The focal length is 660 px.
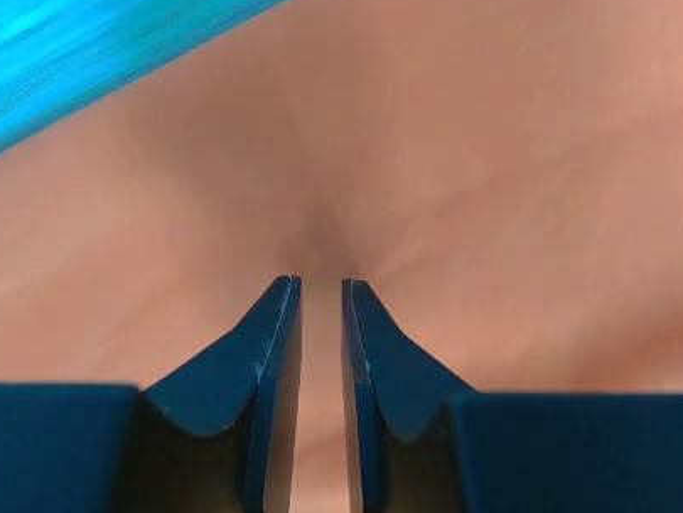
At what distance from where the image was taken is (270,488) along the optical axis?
98mm

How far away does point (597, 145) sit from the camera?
0.479 feet

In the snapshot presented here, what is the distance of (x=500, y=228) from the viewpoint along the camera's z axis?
0.512 feet

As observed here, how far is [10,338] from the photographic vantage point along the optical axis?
7.20 inches

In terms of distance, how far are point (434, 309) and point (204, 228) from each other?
0.060 metres

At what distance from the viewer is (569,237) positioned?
15.5 cm

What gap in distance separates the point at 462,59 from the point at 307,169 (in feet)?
0.141

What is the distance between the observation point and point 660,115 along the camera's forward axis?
0.142 m

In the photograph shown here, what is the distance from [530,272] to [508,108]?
4.0 centimetres

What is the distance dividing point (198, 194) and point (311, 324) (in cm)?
4.4

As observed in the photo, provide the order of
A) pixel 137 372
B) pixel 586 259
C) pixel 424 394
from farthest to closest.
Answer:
pixel 137 372 → pixel 586 259 → pixel 424 394

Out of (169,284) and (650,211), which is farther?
(169,284)

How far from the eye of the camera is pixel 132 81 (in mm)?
150

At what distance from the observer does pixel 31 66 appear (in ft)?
0.495

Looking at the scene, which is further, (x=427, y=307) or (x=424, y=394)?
(x=427, y=307)

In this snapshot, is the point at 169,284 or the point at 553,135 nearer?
the point at 553,135

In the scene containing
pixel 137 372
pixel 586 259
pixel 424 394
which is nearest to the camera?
pixel 424 394

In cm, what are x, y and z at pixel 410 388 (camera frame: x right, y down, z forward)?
(0.9, 1.7, 8.7)

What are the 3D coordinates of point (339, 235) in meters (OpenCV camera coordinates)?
(0.000, -0.005, 0.161)

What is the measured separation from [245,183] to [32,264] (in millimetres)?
64

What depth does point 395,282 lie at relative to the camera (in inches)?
6.47

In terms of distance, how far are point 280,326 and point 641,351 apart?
0.098 m

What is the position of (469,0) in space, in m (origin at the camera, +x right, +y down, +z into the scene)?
(0.027, -0.054, 0.137)
